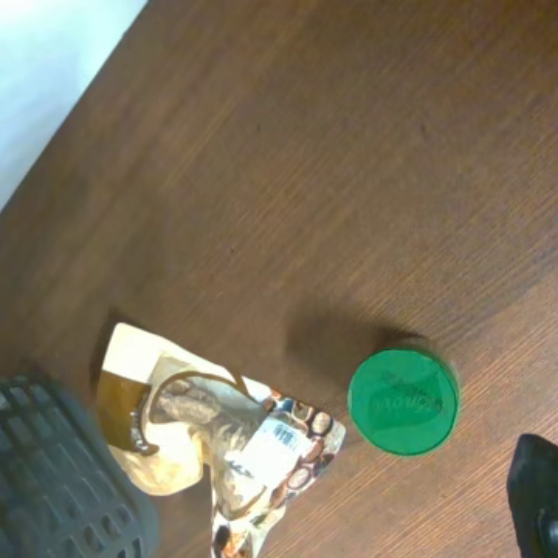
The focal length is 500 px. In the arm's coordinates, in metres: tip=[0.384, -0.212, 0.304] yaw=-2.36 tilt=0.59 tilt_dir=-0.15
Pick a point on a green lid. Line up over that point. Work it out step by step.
Green lid: at (403, 396)
Spot straight below the gripper: (393, 346)
Gap right in the image ≈ 0.005 m
Gap up in the image ≈ -0.029 m
Image right, in the arm's axes = (cos(yaw), sin(yaw)) = (cos(-2.36), sin(-2.36)) = (-0.710, -0.704)
Image up, in the arm's axes = (-sin(yaw), cos(yaw)) = (0.704, -0.710)
Move = gap right × image right + gap up × image up = 0.005 × (-0.710, -0.704) + (-0.029) × (0.704, -0.710) = (-0.024, 0.017) m
New position = tip + move = (0.384, -0.212) + (-0.024, 0.017) = (0.360, -0.195) m
Length of the move = √((-0.024)² + 0.017²) = 0.029 m
Lined up before moving (within 0.02 m)? 0.029 ≥ 0.02, so no
